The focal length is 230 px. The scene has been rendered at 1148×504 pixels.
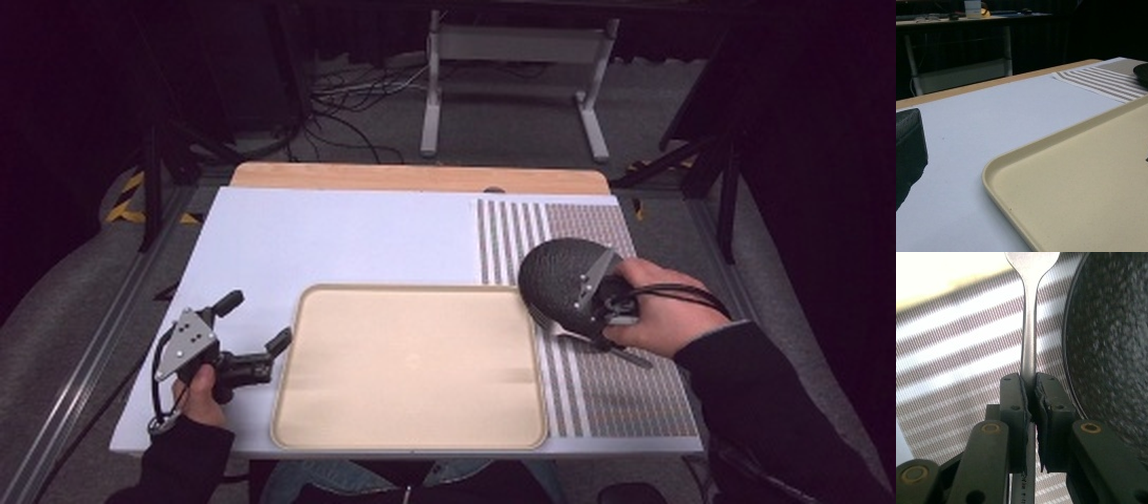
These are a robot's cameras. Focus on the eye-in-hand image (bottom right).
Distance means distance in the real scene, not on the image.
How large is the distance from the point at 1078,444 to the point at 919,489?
43 mm

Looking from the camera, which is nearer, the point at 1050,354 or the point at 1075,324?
the point at 1075,324

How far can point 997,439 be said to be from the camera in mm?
65

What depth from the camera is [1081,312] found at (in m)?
0.160

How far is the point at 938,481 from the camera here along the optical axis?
5.3 cm

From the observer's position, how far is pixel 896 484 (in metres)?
0.050

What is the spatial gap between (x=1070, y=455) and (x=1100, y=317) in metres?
0.121

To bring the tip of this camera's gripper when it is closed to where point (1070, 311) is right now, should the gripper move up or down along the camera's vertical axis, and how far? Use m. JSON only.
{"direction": "up", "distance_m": 0.051}

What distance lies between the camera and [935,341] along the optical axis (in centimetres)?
17.1

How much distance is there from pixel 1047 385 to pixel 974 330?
0.332 feet

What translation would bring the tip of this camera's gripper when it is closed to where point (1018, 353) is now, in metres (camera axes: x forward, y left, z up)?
(0.067, 0.005, 0.026)

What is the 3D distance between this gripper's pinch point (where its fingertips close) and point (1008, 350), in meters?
0.072

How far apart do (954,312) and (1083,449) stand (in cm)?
14.3

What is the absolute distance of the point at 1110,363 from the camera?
174mm

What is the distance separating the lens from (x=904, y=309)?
164mm

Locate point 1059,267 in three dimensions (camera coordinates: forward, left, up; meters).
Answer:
(0.171, -0.027, 0.083)

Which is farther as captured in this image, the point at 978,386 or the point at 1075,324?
the point at 978,386

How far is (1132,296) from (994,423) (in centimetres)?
15.0

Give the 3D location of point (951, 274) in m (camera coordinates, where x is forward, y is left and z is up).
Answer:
(0.163, 0.052, 0.076)

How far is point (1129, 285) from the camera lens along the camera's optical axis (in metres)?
0.166

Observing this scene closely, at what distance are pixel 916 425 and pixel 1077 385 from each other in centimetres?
13.1

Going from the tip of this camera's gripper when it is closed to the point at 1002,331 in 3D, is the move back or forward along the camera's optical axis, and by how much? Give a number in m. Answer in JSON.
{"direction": "forward", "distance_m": 0.063}

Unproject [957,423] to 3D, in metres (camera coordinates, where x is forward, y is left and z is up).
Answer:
(0.184, 0.053, -0.037)

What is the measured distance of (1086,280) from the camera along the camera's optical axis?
0.155m
